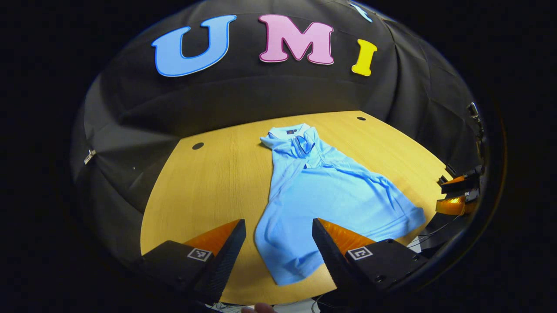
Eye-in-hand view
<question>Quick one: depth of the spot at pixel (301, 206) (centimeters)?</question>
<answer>27.3 cm</answer>
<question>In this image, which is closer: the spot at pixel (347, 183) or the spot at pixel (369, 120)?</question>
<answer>the spot at pixel (347, 183)</answer>
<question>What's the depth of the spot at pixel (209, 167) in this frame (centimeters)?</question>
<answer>40.7 cm</answer>
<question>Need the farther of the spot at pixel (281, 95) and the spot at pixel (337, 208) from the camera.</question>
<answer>the spot at pixel (281, 95)</answer>
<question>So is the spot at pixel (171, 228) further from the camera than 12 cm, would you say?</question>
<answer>yep</answer>
